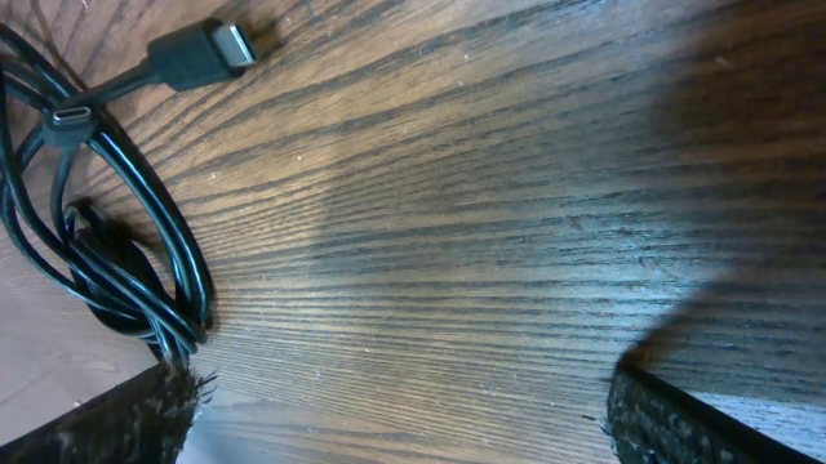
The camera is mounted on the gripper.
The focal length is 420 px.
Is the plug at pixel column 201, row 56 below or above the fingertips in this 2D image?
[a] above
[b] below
[a]
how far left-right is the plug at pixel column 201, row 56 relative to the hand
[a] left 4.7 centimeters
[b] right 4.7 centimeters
[a]
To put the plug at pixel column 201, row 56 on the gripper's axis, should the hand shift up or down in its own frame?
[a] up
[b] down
[a]
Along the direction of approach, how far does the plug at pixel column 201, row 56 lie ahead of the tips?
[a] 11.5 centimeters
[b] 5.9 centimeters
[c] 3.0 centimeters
[c]
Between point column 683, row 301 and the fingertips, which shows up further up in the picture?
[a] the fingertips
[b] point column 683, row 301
[b]
